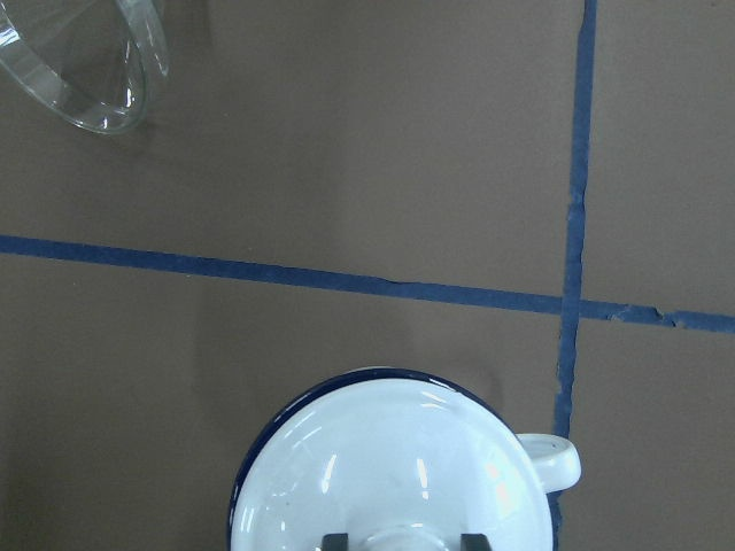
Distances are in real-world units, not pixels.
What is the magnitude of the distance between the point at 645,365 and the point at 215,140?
0.269 metres

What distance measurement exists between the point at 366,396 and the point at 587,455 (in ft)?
0.525

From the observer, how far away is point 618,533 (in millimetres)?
283

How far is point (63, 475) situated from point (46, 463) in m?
0.012

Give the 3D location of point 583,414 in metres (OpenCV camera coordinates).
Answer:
(0.117, 0.074, 0.288)

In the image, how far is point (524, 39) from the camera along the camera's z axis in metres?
0.305

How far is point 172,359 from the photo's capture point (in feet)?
0.954

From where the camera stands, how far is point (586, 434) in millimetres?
287

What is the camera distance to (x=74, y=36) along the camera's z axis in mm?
306

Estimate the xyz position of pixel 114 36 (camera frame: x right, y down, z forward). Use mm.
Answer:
(-146, -139, 306)

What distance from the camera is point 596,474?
285 mm

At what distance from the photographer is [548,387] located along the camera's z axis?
0.289 meters

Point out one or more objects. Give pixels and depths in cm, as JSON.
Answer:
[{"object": "round white lid", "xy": [389, 472], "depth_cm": 18.8}]

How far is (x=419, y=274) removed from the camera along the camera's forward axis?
294mm

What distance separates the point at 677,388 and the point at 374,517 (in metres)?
0.197
